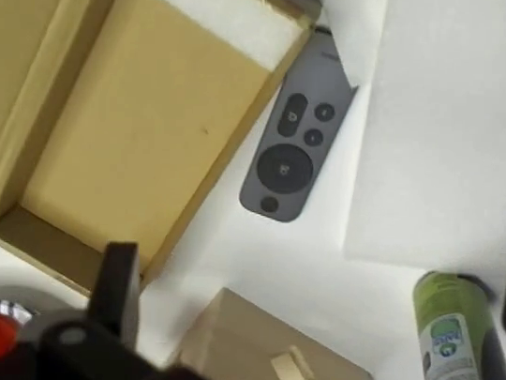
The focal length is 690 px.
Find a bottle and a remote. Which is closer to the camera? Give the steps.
Bottle: at (456, 357), depth: about 41.6 cm
Remote: at (292, 139), depth: about 46.5 cm
Depths: 41.6 < 46.5
Closer: bottle
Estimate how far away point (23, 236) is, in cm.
51.4
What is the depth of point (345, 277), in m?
0.52
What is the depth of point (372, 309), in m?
0.53
